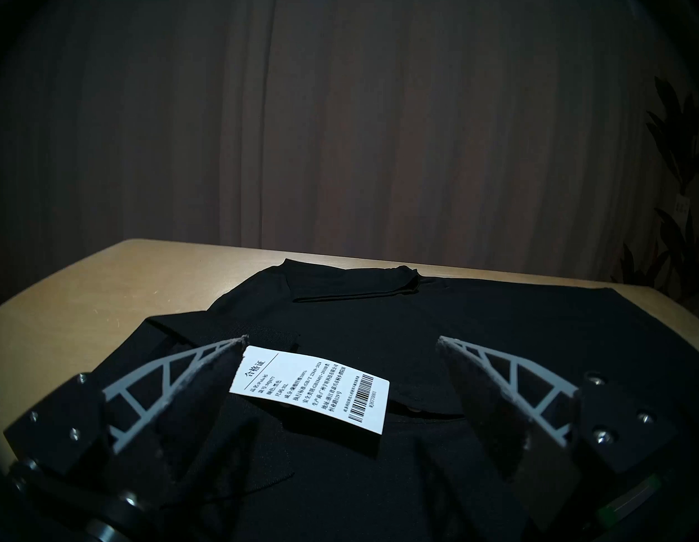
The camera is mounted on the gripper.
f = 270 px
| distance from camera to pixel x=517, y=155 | 36.0 inches |
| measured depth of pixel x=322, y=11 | 29.3 inches |
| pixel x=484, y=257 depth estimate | 41.5 inches |
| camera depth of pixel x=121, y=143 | 32.8 inches |
